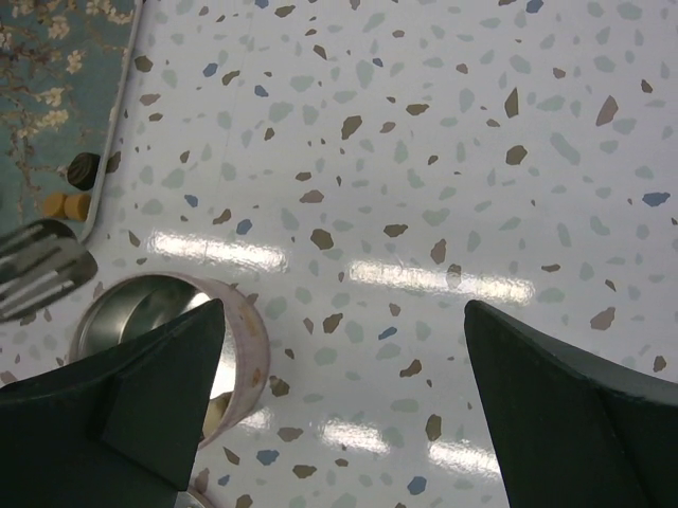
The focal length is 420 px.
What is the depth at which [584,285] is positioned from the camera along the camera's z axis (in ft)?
1.048

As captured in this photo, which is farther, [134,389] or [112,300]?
[112,300]

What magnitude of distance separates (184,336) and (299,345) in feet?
0.778

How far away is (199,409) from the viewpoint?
0.407 ft

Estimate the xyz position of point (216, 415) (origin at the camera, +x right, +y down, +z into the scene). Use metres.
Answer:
(-0.104, 0.123, 0.328)

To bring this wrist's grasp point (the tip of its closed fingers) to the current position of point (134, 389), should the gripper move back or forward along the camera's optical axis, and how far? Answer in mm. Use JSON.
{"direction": "back", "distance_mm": 63}

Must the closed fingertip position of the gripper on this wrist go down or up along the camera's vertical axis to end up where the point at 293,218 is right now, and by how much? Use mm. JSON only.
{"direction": "up", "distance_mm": 54}

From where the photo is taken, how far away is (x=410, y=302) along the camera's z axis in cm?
33.6

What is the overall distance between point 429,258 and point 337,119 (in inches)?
5.76

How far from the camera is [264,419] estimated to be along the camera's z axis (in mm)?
341

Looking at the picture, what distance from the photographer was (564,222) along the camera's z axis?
327mm

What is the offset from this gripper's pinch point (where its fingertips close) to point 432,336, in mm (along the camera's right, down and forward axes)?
(69, 42, 181)

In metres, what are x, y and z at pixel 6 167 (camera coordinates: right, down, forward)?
(-0.331, -0.090, 0.400)

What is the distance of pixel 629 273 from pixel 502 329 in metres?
0.267

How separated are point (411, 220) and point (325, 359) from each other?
13.4 cm

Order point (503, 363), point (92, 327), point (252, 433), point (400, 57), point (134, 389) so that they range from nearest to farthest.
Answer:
point (134, 389) < point (503, 363) < point (92, 327) < point (252, 433) < point (400, 57)

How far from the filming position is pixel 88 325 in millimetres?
311

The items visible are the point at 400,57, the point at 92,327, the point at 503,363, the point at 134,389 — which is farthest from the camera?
the point at 400,57

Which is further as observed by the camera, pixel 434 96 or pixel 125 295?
pixel 434 96

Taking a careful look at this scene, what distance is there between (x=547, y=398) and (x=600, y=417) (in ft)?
0.061

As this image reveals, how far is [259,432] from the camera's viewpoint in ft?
1.116

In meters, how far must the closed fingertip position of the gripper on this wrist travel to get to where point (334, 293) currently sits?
0.197

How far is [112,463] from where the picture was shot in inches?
3.10

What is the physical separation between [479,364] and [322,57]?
0.331 m

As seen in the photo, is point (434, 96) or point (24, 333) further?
point (24, 333)

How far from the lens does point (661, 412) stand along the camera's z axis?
0.056 meters

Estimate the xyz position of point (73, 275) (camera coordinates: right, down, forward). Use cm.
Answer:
(-25.2, 1.4, 38.0)
